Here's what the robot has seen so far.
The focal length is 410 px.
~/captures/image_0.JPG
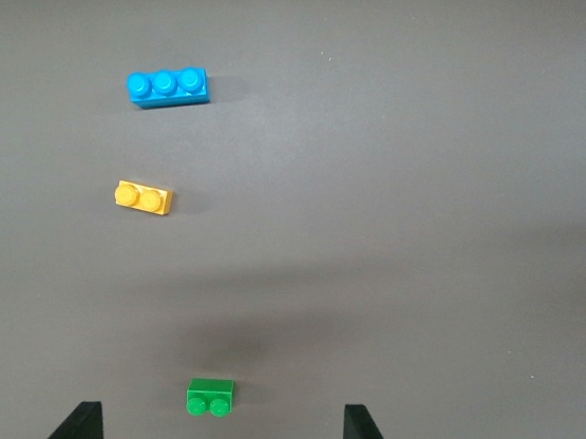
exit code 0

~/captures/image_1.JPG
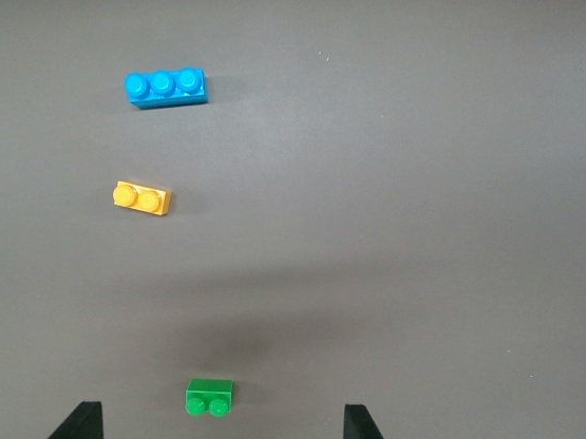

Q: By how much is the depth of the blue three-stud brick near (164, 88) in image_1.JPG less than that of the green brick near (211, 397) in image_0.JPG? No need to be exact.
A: 0.08 m.
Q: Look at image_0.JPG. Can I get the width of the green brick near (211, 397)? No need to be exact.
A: About 0.04 m.
